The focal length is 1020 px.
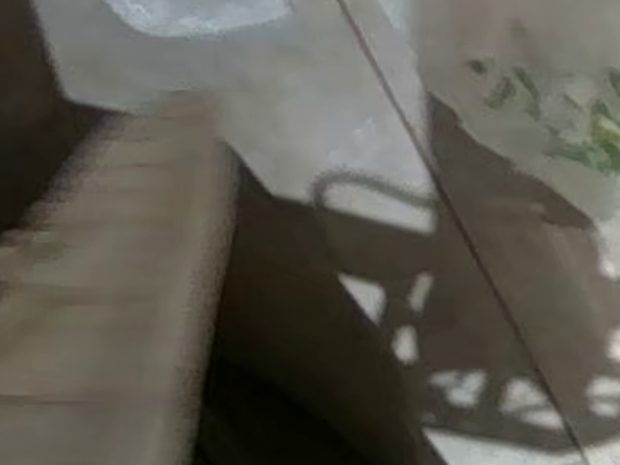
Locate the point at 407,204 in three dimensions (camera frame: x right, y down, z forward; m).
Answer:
(0.064, -0.018, 0.642)

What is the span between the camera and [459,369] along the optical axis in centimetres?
68.1

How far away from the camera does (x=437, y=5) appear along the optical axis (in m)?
0.35

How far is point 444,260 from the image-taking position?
651mm

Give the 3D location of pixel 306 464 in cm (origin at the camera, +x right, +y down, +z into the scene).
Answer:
(0.0, 14.4, 64.5)

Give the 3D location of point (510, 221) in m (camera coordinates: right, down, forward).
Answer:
(0.126, -0.007, 0.623)

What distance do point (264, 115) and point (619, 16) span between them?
0.35 meters

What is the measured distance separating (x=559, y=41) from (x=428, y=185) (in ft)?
0.98

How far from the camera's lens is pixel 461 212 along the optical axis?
631mm

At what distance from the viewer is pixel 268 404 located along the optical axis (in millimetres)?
688

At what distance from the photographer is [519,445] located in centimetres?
69.0

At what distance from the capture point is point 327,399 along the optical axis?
73.0cm

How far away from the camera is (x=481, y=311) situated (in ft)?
2.15

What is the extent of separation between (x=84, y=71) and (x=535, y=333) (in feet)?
1.11

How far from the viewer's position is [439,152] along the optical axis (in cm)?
61.9
